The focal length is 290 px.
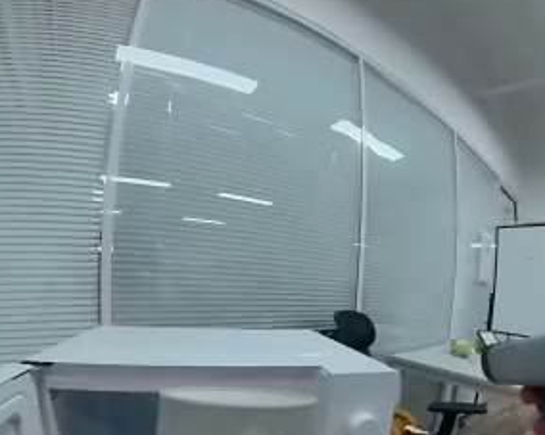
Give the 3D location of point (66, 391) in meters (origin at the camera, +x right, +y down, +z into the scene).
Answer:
(-0.270, 0.202, 0.273)

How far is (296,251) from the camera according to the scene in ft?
3.833

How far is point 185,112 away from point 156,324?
2.393ft

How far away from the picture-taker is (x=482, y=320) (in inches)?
87.19

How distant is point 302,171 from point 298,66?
0.522 m

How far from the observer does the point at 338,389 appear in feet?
0.906

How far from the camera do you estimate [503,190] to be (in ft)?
9.680

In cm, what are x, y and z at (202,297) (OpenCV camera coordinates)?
(-23.5, 25.9, 92.4)

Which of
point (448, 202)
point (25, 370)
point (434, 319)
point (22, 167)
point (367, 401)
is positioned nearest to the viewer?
point (25, 370)

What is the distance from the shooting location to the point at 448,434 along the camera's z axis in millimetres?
889

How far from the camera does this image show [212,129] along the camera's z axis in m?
1.070

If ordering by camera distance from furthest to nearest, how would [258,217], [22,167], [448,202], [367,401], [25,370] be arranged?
[448,202] > [258,217] > [22,167] > [367,401] > [25,370]

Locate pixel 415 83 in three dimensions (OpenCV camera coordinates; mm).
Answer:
(970, -986, 1996)

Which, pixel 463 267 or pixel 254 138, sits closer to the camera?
pixel 254 138

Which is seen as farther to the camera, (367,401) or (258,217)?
(258,217)

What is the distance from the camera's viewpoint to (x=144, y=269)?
84.6cm

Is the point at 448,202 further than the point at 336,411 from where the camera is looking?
Yes

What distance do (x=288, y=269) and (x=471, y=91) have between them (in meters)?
2.817

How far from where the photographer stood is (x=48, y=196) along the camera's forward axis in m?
0.749

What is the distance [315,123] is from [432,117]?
3.948ft

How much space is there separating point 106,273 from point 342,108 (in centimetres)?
128.4

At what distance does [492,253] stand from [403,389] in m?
1.741

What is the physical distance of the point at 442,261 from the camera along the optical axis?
1.842m
